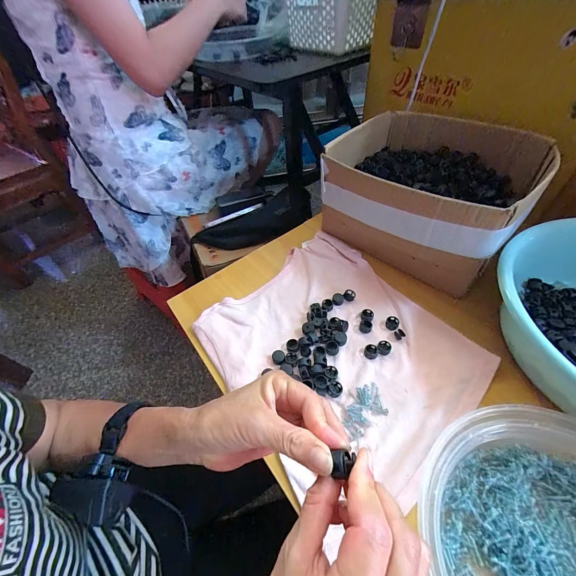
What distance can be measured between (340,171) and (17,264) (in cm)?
153.6

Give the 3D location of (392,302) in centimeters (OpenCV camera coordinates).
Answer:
(15.2, 2.1, 38.7)

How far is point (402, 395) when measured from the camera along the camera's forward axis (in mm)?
309

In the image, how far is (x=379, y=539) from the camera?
133mm

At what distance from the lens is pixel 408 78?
20.20 inches

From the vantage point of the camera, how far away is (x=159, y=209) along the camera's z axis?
662mm

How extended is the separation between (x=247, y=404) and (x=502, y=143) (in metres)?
0.524

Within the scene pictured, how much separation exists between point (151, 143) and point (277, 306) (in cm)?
48.2

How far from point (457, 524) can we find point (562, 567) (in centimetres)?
7.1

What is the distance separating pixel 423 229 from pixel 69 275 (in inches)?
58.34

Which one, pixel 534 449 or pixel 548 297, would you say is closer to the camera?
pixel 534 449

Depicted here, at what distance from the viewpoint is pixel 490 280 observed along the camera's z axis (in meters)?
0.353

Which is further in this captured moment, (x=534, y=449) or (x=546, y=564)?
(x=534, y=449)

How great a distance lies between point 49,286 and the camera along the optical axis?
121.2 cm

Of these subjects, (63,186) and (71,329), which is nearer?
(71,329)

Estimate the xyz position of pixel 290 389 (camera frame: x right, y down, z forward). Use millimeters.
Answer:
(2, 83, 217)

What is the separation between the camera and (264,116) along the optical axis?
0.833 meters

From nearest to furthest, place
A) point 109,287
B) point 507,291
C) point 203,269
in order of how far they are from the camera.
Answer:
point 507,291, point 203,269, point 109,287

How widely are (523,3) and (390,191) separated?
30.9 cm

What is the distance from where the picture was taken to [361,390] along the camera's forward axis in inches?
12.32

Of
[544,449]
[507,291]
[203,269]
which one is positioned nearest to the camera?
[544,449]

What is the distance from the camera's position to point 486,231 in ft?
0.998

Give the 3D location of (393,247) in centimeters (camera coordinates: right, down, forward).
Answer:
(16.2, -6.3, 40.8)
